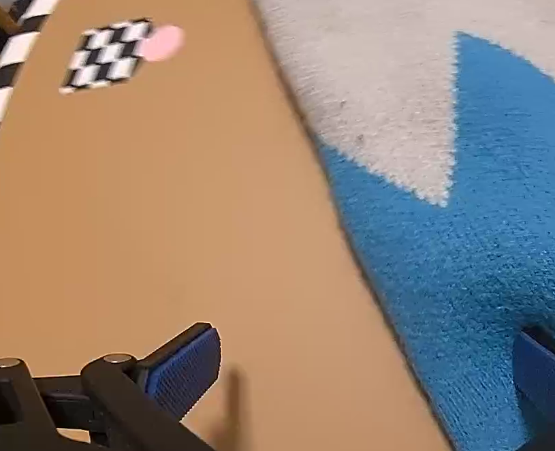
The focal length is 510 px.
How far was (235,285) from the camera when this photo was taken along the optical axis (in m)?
0.195

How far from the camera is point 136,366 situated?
0.107 m

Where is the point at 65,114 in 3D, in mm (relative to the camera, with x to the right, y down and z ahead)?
(-121, -59, 263)

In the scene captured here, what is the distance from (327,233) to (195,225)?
0.187ft

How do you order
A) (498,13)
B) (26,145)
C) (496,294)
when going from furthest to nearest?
(26,145) > (498,13) > (496,294)

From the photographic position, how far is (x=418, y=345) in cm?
15.2

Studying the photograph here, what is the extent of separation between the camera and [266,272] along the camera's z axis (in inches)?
7.60

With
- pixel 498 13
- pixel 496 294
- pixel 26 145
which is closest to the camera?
pixel 496 294

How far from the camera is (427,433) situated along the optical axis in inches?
5.96

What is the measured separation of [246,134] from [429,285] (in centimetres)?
10.9

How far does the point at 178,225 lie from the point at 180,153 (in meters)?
0.035

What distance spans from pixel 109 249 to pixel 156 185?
36mm

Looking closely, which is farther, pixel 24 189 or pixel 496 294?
pixel 24 189

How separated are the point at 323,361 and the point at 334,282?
29mm

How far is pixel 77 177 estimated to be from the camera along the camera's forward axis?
0.793ft

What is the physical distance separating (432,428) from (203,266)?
10.6cm

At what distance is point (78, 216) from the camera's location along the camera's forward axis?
23.2cm

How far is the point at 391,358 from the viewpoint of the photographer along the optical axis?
165mm

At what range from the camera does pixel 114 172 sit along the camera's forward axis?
0.774ft

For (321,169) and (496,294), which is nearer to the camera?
(496,294)

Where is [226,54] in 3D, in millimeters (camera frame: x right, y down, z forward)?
(-27, -85, 244)

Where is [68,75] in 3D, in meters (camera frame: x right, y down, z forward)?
(-0.128, -0.086, 0.276)

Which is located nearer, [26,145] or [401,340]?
[401,340]
